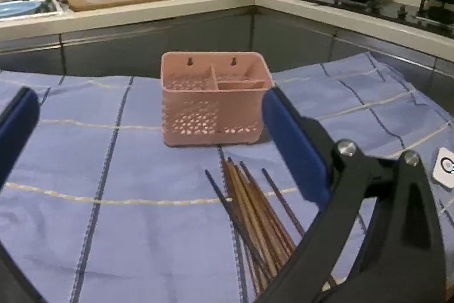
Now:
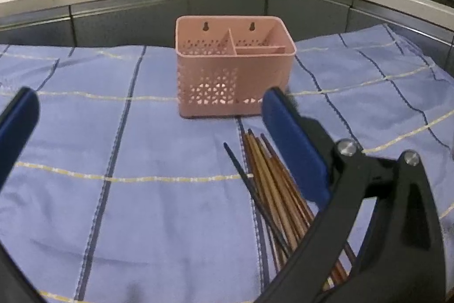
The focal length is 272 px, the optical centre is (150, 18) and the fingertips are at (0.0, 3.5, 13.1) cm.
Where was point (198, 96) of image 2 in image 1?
[181, 126]
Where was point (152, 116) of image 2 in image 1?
[138, 144]
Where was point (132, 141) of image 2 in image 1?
[120, 167]
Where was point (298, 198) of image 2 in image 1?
[274, 220]
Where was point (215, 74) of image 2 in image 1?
[197, 107]
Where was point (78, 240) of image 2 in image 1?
[70, 256]
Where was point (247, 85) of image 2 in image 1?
[227, 117]
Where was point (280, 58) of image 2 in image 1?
[258, 92]
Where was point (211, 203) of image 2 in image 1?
[192, 224]
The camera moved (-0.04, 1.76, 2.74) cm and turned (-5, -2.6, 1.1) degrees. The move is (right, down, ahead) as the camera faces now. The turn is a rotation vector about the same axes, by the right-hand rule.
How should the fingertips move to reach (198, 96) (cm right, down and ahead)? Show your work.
Match in image 1: (181, 126)
Lens distortion: small
Corrected for the turn = (181, 126) rotated by (5, 2.6, -1.1) degrees = (194, 99)
Disparity in x = 194 - 198 = -4 px, too small to triangulate
Estimated depth ≈ 35.2 cm
Right of the camera ≈ 6.5 cm
Down from the camera ≈ 10.4 cm
From the fingertips = (right, down, depth) - fingertips = (6.5, 10.4, 35.2) - (0.0, 3.5, 13.1) = (6.5, 6.9, 22.1) cm
Is that point where the fingertips would close? no
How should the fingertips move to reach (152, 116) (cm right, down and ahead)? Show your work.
Match in image 1: (138, 144)
Lens distortion: too large to triangulate
Estimated depth ≈ 37.3 cm
Right of the camera ≈ 0.3 cm
Down from the camera ≈ 14.0 cm
From the fingertips = (right, down, depth) - fingertips = (0.3, 14.0, 37.3) - (0.0, 3.5, 13.1) = (0.3, 10.5, 24.2) cm
Is that point where the fingertips would close? no
